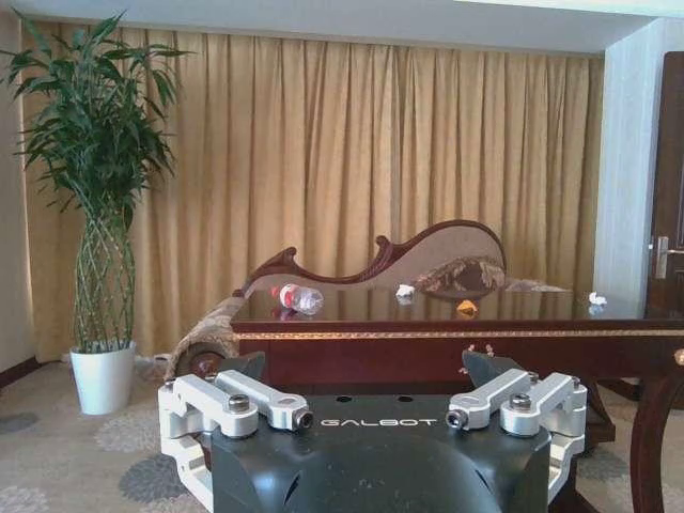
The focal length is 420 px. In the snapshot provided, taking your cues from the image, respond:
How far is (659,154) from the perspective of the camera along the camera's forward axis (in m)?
2.361

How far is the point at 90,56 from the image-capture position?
86.41 inches

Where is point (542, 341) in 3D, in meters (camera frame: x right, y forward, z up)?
(0.489, 1.034, -0.197)

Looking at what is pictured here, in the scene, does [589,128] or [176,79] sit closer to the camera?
[176,79]

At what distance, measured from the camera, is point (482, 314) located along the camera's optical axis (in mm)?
1089

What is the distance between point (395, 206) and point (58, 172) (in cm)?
209.7

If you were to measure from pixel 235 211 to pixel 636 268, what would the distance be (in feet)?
8.601

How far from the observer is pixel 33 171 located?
2774 millimetres

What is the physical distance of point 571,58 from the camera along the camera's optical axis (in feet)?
10.651

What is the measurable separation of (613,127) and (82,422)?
3.612m

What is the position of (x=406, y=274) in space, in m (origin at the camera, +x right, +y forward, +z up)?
(0.383, 2.574, -0.075)

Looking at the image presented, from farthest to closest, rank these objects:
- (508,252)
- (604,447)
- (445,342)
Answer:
(508,252)
(604,447)
(445,342)

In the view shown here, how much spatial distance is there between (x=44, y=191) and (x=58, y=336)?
39.59 inches

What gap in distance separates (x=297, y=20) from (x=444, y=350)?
2.411 metres

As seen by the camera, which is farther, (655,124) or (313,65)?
(313,65)

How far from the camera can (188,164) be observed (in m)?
2.945

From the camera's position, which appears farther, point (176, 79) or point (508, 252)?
point (508, 252)

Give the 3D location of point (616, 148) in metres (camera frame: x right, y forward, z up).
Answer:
(1.771, 2.721, 0.741)

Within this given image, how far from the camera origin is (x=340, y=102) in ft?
9.964

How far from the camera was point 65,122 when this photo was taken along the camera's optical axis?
6.915ft

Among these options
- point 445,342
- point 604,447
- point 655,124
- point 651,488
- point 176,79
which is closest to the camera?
point 445,342

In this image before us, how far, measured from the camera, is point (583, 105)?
3.255 m

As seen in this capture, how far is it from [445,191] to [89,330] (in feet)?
8.288
